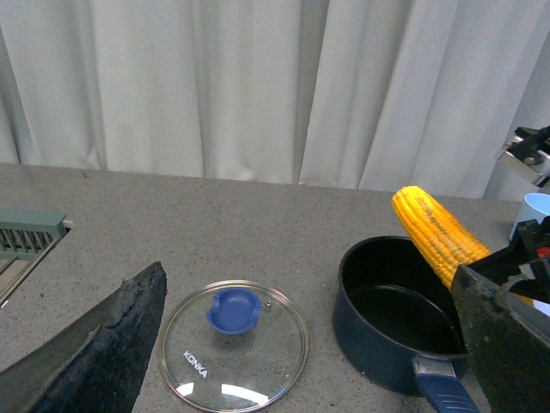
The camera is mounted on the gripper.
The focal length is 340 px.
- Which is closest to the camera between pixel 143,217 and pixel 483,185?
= pixel 143,217
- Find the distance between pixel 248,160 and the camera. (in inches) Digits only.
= 27.4
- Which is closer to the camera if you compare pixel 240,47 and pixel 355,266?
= pixel 355,266
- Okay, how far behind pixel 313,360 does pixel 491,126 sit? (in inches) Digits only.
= 9.8
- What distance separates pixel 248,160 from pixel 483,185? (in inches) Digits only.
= 19.3
